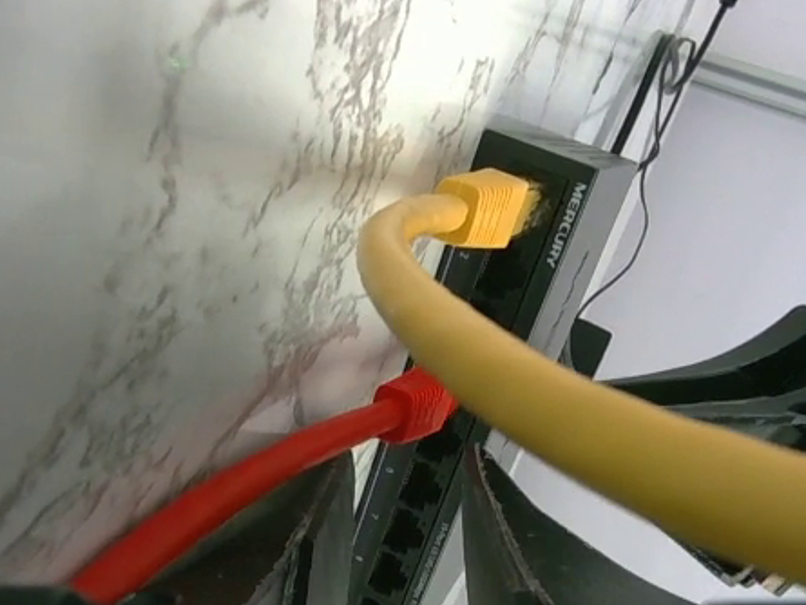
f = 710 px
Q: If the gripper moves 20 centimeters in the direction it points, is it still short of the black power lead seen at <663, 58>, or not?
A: yes
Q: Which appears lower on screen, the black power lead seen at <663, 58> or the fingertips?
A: the fingertips
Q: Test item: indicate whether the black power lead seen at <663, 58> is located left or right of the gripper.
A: right
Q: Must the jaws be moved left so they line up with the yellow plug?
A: no
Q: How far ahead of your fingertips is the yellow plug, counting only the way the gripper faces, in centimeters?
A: around 2.5 centimeters
